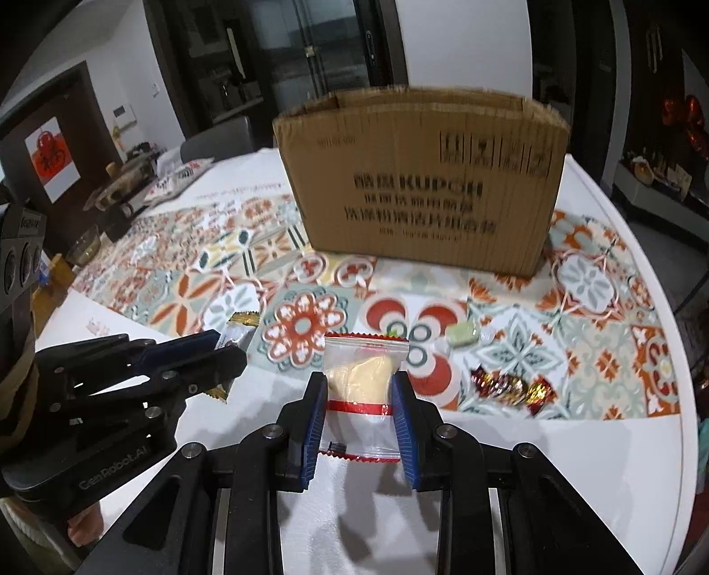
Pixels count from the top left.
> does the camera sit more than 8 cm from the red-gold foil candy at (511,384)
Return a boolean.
true
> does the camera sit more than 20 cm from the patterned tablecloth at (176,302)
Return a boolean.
true
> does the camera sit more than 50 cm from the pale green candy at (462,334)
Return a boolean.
false
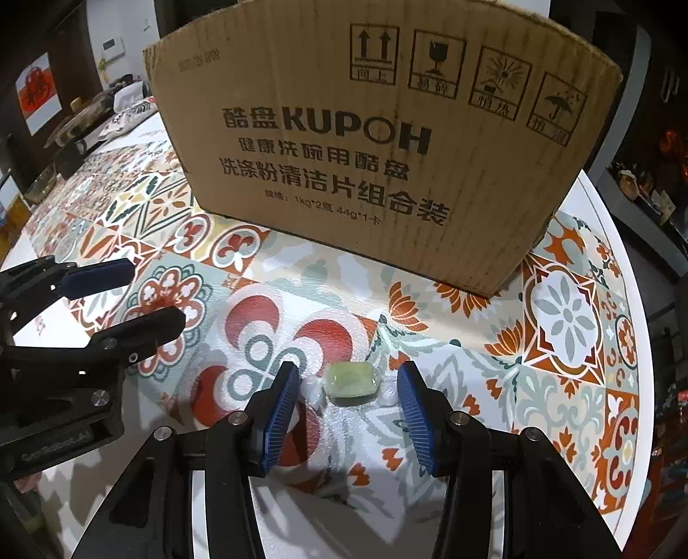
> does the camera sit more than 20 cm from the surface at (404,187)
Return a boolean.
false
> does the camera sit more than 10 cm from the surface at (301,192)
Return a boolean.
true
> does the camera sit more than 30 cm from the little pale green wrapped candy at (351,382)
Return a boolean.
false
